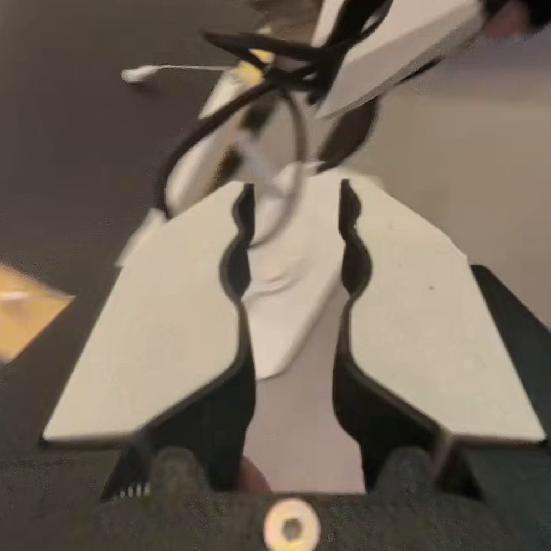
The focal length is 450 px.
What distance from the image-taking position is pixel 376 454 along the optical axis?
3.08 inches

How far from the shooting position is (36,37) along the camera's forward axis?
15.08 inches

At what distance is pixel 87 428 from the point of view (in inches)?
2.66

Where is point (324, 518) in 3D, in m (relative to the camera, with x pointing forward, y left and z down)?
(0.054, -0.006, 0.027)

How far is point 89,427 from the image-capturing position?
0.068 m

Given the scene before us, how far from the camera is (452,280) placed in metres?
0.088

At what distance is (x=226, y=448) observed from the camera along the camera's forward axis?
1.316 ft

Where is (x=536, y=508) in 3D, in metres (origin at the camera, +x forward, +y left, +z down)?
(0.057, -0.032, 0.028)

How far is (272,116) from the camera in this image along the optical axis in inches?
24.56

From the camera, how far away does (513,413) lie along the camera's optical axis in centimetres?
6.6

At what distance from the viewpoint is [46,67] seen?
377 mm

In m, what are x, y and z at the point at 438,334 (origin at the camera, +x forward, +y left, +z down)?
(0.078, -0.029, 0.010)
